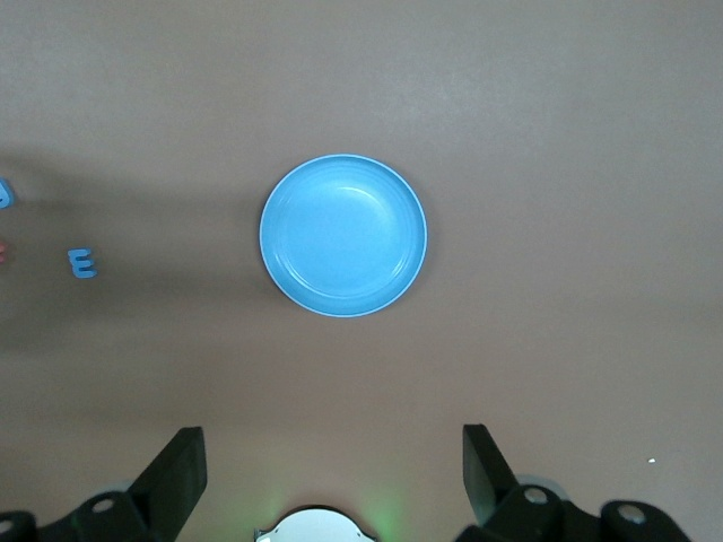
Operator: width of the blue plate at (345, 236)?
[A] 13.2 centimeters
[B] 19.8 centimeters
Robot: [B]
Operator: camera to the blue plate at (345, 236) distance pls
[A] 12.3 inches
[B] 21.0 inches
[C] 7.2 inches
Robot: [B]
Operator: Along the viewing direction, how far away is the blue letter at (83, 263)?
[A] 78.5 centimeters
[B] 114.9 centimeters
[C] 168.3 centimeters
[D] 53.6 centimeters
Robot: [D]
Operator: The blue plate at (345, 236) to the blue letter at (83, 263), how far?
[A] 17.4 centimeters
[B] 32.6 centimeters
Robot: [B]
